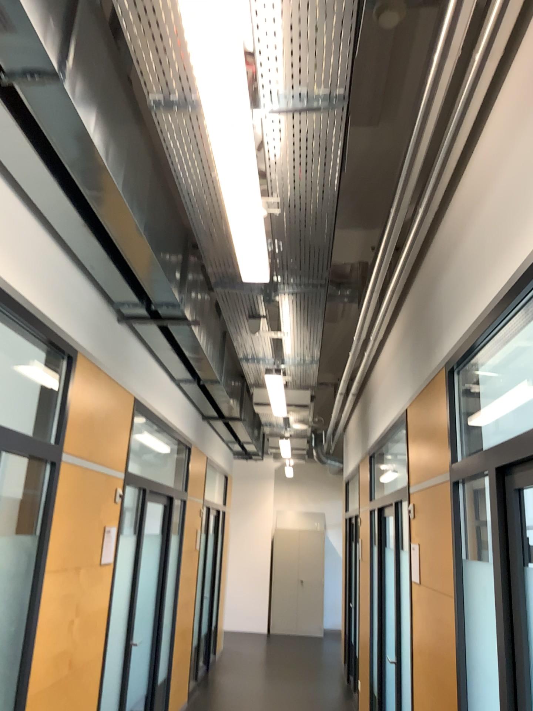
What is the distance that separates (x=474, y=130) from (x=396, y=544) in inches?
107

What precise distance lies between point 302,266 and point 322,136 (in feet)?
3.51

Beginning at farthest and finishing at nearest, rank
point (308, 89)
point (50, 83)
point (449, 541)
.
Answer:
point (449, 541), point (308, 89), point (50, 83)

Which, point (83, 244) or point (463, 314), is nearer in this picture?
point (463, 314)

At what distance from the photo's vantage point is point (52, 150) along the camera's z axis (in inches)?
78.8

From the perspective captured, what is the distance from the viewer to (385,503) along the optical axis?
448 cm

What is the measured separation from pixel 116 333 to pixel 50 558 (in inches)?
54.2

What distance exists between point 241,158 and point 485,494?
1.42 m

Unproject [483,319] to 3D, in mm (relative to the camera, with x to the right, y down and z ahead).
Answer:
(812, -106, 2217)

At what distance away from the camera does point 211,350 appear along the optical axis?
14.8 feet

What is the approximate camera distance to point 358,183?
141 inches

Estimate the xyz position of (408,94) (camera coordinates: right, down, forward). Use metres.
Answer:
(0.77, -1.37, 3.21)

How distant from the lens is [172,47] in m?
1.85

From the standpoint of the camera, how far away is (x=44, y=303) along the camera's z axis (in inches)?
98.6

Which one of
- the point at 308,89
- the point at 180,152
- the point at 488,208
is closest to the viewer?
the point at 308,89

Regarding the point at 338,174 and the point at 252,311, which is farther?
the point at 252,311

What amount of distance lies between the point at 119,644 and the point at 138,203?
2853 mm

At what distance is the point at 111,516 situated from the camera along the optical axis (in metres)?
3.57

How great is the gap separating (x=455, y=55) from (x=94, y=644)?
336 centimetres

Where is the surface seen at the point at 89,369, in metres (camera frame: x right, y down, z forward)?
(-0.94, 0.11, 3.15)

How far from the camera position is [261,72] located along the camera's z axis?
1931 millimetres

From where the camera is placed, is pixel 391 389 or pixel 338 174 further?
pixel 391 389

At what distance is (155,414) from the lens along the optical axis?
15.0ft
